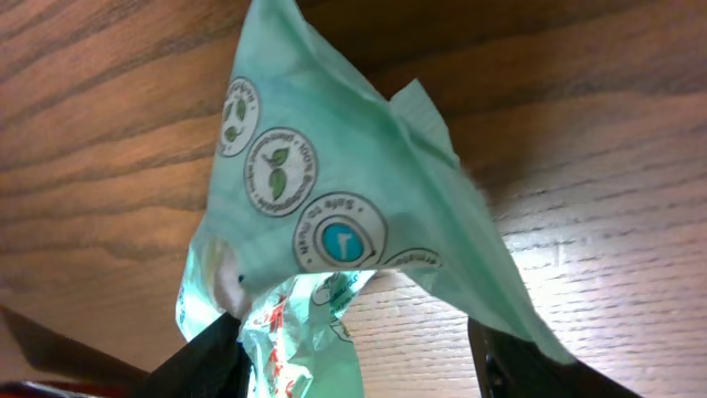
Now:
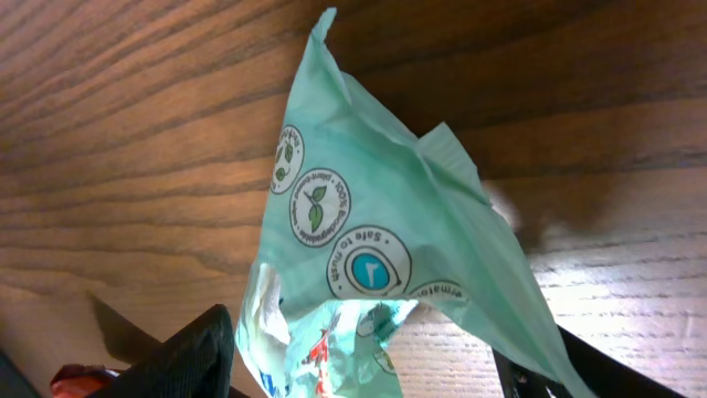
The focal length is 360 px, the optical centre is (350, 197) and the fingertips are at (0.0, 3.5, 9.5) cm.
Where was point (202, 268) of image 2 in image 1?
[112, 258]
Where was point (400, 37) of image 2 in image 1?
out of view
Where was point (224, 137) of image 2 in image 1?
[108, 113]
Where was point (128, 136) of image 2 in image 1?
[3, 121]
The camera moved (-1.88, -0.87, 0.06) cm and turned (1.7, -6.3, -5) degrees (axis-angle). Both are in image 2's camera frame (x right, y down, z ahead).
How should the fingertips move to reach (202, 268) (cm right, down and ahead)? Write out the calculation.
In image 1: (112, 258)
Lens distortion: small
With the camera's turn undone = (112, 258) rotated by (-1.7, 6.3, 5) degrees = (160, 247)
Disparity in x = 160 - 202 = -42 px
Pixels from centre = 160 - 350 = -190 px
Depth = (focal length * move right - pixels from centre * move ahead) / disparity = (360 * (-1.88) - (-190) * 0.06) / (-42) = (-676.8 - (-11.4)) / (-42) = -665.4 / (-42) = 15.8 cm
Right of the camera = (x - centre x) * depth / focal length = (202 - 350) * 15.8 / 360 = -6.5 cm
Down from the camera = (y - centre y) * depth / focal length = (268 - 197) * 15.8 / 360 = 3.1 cm
Offset = (right, down, depth) - fingertips = (-6.5, 3.1, 15.8) - (0.0, 3.5, 9.5) = (-6.5, -0.4, 6.3) cm
Between the fingers? no
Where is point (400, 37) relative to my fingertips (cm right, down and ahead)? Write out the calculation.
In image 1: out of view, so can't triangulate
Estimated depth ≈ 8.5 cm
Right of the camera = (x - centre x) * depth / focal length = (400 - 350) * 8.5 / 360 = 1.2 cm
Down from the camera = (y - centre y) * depth / focal length = (37 - 197) * 8.5 / 360 = -3.8 cm
Offset = (right, down, depth) - fingertips = (1.2, -3.8, 8.5) - (0.0, 3.5, 9.5) = (1.2, -7.3, -1.0) cm
Between the fingers? no
